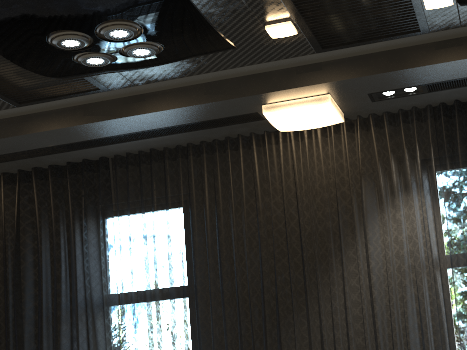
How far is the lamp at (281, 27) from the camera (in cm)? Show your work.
Endpoints: (266, 31), (296, 26)
True size: about 18.3 cm
Size in the image = sqrt((296 - 266)^2 + (31 - 26)^2) = 30 px
Focal length: about 890 px
Depth = focal length * true size / size in the image = 890 * 18.3 / 30 = 542.9 cm
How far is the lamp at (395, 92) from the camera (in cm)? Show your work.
Endpoints: (369, 98), (428, 88)
True size: about 42.4 cm
Size in the image = sqrt((428 - 369)^2 + (98 - 88)^2) = 60 px
Depth = focal length * true size / size in the image = 890 * 42.4 / 60 = 628.9 cm
